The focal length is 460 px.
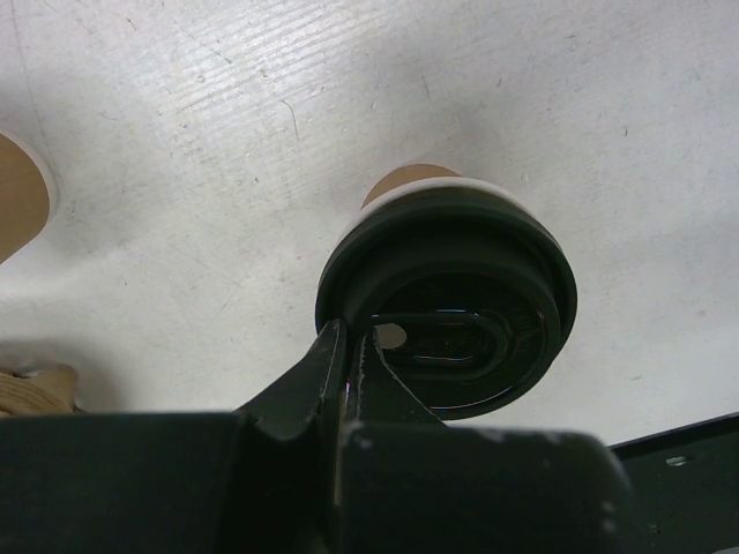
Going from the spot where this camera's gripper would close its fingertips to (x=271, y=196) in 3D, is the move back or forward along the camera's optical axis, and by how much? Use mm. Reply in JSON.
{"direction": "forward", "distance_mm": 98}

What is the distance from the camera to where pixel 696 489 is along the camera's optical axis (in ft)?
1.147

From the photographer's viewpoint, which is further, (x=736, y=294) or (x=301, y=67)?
(x=736, y=294)

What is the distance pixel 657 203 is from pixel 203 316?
0.892ft

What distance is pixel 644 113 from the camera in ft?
0.747

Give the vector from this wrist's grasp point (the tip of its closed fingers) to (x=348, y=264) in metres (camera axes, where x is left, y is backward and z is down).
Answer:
(0.001, 0.008, -0.022)

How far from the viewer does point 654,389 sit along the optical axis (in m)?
0.307

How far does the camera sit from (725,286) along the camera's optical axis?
27.1 cm

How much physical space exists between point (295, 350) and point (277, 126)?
138mm

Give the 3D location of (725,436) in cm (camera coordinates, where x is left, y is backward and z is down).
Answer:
(-26.0, -32.6, 11.2)

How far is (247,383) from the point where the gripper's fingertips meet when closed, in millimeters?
180

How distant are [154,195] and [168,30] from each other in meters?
0.083

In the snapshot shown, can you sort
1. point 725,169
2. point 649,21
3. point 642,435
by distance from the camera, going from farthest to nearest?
point 642,435
point 725,169
point 649,21

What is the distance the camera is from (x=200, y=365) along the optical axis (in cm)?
29.9

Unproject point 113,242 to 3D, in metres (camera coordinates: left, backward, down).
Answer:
(0.146, -0.259, -0.023)

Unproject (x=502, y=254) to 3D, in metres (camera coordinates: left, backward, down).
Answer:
(-0.040, -0.132, -0.008)

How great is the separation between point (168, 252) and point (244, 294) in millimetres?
50

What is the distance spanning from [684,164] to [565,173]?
0.063 meters

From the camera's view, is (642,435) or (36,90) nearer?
(36,90)

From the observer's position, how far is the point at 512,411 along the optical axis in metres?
0.316

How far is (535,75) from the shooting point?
0.721ft

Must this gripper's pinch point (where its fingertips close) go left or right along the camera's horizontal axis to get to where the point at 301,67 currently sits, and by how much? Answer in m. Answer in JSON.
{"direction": "left", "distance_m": 0.027}

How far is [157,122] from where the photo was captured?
23.0cm

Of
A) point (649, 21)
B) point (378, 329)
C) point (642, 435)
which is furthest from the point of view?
point (642, 435)

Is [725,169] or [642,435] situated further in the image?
[642,435]

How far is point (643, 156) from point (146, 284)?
0.948ft

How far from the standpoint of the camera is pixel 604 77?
8.67 inches
